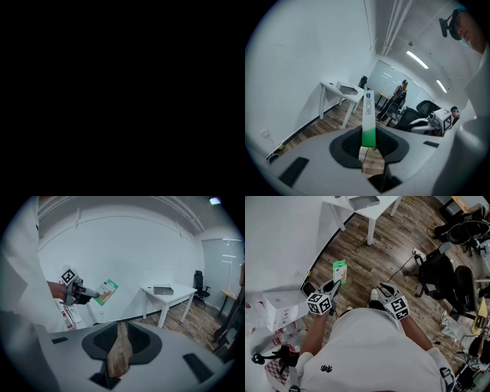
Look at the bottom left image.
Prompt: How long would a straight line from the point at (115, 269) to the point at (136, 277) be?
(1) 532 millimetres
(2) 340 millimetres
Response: (2)

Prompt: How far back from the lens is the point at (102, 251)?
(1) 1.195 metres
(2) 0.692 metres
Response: (2)

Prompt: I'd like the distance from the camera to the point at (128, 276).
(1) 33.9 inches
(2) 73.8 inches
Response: (1)

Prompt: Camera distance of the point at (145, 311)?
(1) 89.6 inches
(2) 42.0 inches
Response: (2)

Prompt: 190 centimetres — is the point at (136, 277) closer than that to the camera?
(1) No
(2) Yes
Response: (2)

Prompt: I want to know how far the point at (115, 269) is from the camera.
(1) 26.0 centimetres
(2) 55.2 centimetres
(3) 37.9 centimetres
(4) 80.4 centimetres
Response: (4)

